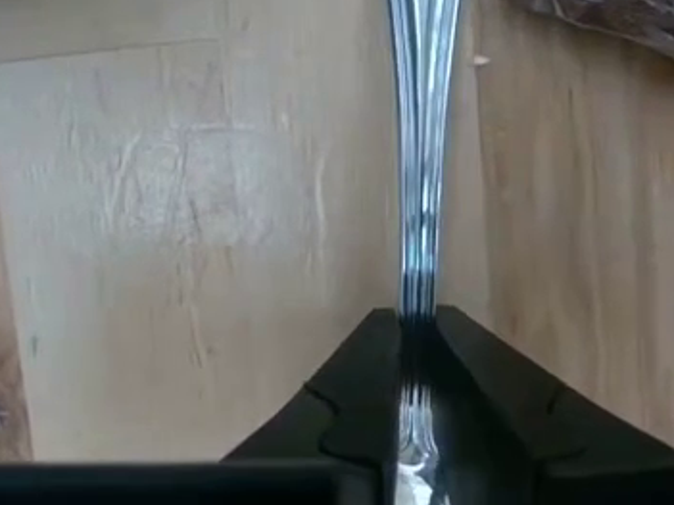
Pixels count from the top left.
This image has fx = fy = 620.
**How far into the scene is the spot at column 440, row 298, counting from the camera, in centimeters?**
11.0 cm or so.

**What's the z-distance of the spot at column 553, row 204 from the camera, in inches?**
The camera is 4.2 in from the spot at column 553, row 204.

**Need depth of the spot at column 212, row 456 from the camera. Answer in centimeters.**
Around 11.8 cm.

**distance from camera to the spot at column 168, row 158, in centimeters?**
Looks like 11.1 cm.

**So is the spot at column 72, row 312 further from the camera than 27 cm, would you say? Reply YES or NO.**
NO

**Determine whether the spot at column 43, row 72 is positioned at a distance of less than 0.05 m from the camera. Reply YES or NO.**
NO

